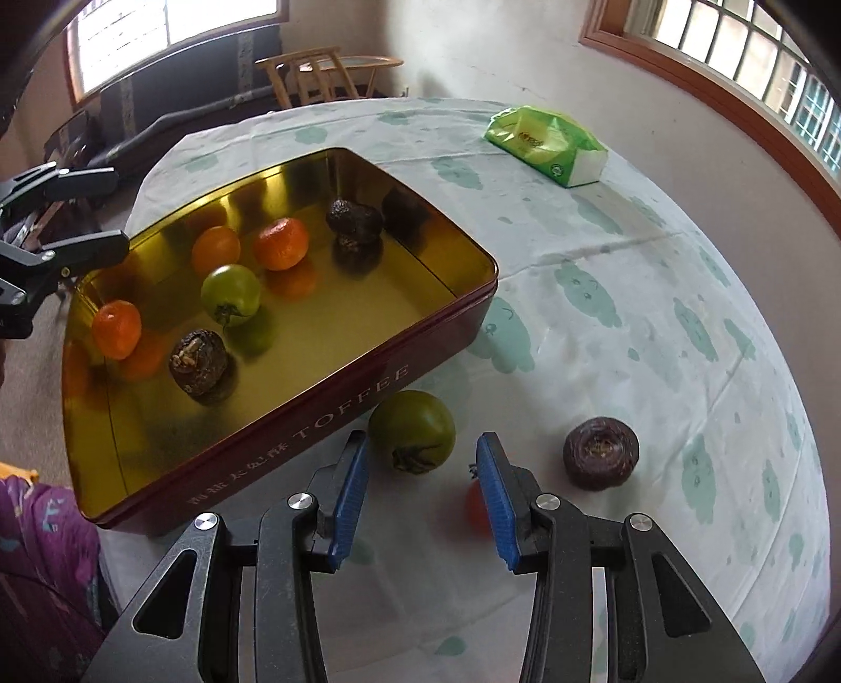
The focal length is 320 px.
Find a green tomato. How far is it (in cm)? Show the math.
Pixel: (410, 427)
Edges: (381, 402), (445, 460)
Span in the image = sqrt((445 - 381)^2 + (460 - 402)^2) = 86 px
Actual span ≈ 3.6 cm
Depth = focal length * actual span / span in the image = 320 * 3.6 / 86 = 13.4 cm
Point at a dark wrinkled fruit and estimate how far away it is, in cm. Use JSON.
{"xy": [603, 449], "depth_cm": 13.6}
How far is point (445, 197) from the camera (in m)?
0.261
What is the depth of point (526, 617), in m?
0.111
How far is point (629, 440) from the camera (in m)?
0.134
